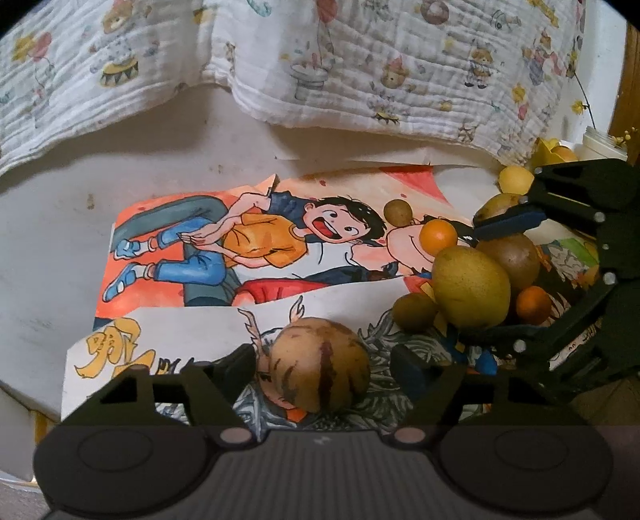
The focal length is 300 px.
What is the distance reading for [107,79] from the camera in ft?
0.468

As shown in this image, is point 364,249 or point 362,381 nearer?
point 362,381

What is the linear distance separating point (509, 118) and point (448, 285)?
0.292m

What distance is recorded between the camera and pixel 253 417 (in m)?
0.139

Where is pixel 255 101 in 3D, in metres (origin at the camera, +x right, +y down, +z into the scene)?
(-0.048, -0.125, 0.180)

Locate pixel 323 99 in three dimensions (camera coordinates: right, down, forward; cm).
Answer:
(0.0, -13.6, 19.6)

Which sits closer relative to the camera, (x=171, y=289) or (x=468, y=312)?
(x=468, y=312)

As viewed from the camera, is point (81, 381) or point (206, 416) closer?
point (206, 416)

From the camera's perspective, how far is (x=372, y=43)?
0.637ft

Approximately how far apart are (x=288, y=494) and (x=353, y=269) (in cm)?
20.0

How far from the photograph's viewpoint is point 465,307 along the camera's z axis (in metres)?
0.171

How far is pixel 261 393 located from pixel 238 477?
111 mm

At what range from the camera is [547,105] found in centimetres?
27.8

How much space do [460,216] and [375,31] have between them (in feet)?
0.735

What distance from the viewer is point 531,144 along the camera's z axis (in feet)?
1.089

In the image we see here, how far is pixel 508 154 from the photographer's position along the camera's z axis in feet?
1.089

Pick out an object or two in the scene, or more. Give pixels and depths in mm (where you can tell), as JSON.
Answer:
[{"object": "drawings", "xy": [248, 248], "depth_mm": 238}, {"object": "worktop", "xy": [48, 248]}]

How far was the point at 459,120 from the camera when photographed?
0.282m
